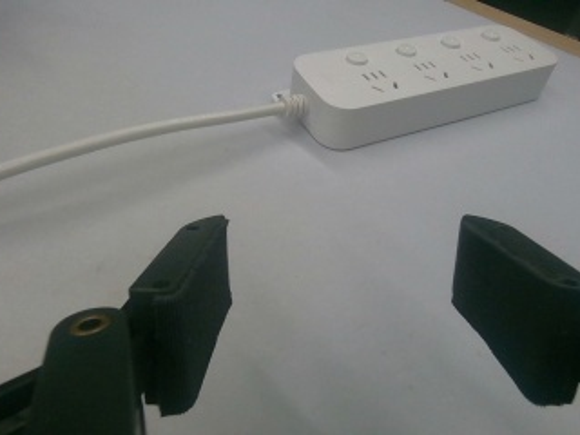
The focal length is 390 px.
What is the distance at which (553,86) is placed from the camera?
323mm

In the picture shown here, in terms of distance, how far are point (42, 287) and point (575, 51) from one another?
0.52 meters

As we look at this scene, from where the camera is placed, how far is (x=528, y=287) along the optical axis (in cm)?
7.4

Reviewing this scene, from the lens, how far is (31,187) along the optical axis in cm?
21.0

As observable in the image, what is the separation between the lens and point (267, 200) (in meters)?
0.21

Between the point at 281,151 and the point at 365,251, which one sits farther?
the point at 281,151

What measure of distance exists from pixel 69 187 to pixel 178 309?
0.18 metres

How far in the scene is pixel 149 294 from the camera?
0.225ft

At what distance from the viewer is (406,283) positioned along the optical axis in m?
0.19

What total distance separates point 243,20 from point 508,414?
0.35m

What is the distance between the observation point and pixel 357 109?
0.22m

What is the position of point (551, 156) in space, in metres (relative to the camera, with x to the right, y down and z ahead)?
(0.176, -0.041, 0.259)

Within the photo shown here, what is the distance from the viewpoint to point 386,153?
9.74 inches

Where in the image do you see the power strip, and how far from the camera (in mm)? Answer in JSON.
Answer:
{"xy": [423, 82], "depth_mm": 247}

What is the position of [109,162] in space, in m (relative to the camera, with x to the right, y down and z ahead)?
(-0.103, -0.032, 0.226)

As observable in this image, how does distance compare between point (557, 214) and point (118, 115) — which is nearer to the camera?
point (557, 214)

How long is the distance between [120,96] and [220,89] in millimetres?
67

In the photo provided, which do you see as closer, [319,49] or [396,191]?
[396,191]
